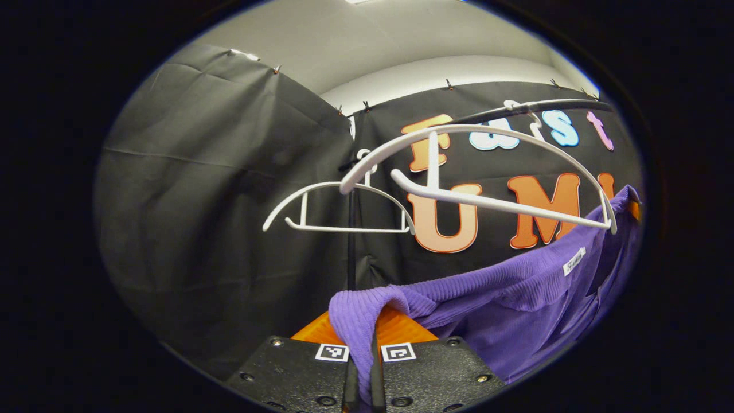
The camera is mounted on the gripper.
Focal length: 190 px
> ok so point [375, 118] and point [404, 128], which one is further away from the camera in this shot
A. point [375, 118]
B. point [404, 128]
A
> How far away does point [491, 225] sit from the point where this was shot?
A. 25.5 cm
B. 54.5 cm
B
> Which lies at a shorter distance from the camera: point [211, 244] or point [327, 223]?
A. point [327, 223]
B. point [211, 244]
B
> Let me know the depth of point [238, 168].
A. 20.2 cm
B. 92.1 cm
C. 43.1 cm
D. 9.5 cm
C
